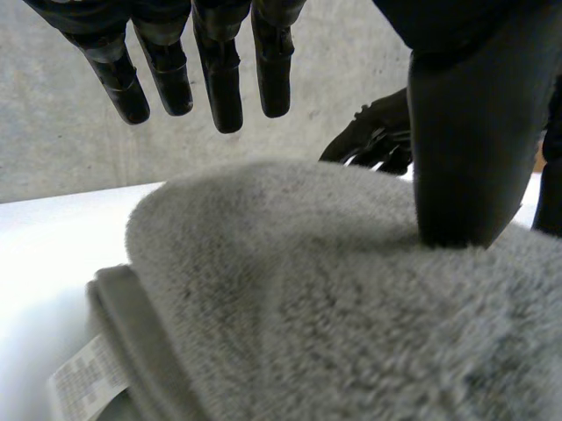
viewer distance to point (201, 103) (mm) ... 621
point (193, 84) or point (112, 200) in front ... point (112, 200)
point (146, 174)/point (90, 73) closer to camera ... point (90, 73)
